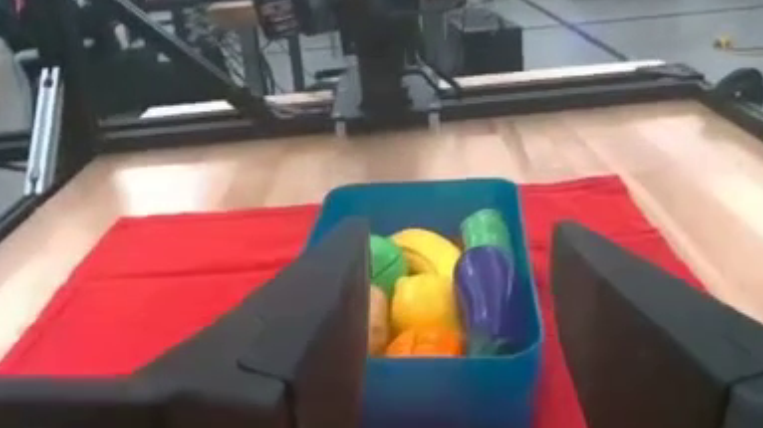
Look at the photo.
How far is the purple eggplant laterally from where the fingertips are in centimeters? right: 3.3
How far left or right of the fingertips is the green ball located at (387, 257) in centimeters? left: 1.9
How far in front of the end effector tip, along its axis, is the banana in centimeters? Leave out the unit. 26.4
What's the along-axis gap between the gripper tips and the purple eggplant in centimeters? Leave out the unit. 20.0
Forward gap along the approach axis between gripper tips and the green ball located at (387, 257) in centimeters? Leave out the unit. 25.2
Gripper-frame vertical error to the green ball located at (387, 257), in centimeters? down: 14.2
